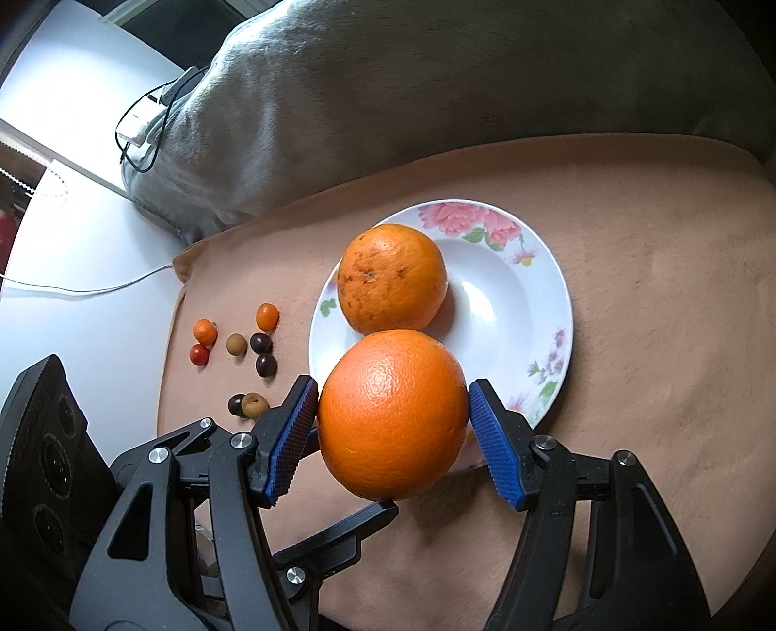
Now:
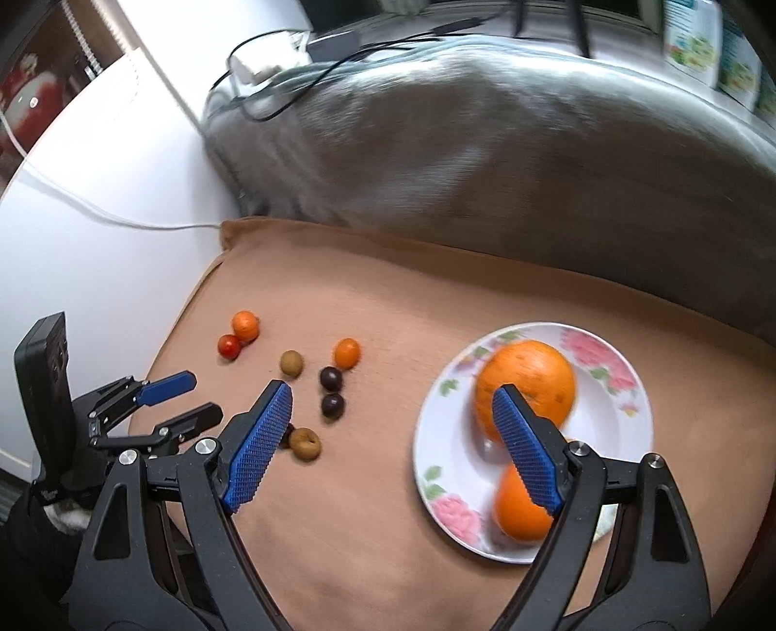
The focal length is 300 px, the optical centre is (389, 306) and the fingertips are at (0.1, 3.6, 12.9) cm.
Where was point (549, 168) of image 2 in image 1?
[319, 81]
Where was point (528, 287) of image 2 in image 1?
[396, 190]
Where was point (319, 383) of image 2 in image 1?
[253, 351]
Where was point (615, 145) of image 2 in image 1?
[351, 26]
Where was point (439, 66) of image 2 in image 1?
[220, 66]
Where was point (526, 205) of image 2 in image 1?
[326, 121]
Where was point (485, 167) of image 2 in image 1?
[281, 113]
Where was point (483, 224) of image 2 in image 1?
[317, 157]
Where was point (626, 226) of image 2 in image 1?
[432, 82]
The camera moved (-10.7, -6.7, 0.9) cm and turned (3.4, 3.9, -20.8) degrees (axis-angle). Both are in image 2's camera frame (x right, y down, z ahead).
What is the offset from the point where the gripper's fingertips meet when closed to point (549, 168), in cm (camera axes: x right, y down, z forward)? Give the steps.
Same point in image 1: (319, 81)
Lens distortion: too large to triangulate
Estimated depth ≈ 15.8 cm
Right of the camera ≈ 10.3 cm
Down from the camera ≈ -8.9 cm
From the fingertips = (right, down, depth) - fingertips = (10.3, -8.9, 15.8) - (0.1, 3.6, 12.9) = (10.2, -12.5, 2.9) cm
Would the fingertips close on that exact spot? no
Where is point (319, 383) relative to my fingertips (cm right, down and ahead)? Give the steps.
Same point in image 1: (253, 351)
Lens distortion: too large to triangulate
Estimated depth ≈ 28.2 cm
Right of the camera ≈ -6.9 cm
Down from the camera ≈ 7.5 cm
From the fingertips = (right, down, depth) - fingertips = (-6.9, 7.5, 28.2) - (0.1, 3.6, 12.9) = (-7.0, 3.9, 15.3) cm
Would the fingertips close on that exact spot? no
